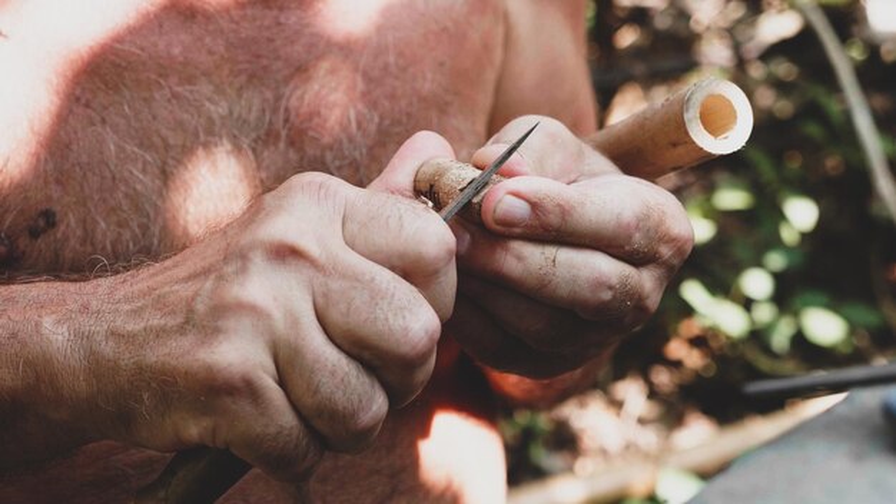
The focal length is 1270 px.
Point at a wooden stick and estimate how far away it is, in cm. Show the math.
Position in the image: (631, 142)
Edge pixels: (417, 191), (752, 113)
Size in the image = sqrt((752 - 417)^2 + (191 - 113)^2) = 344 px
Actual size: about 17.0 cm
Depth = focal length * actual size / size in the image = 1270 * 17.0 / 344 = 62.8 cm
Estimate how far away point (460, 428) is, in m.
0.803
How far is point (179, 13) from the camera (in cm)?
72.1
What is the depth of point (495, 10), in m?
0.829
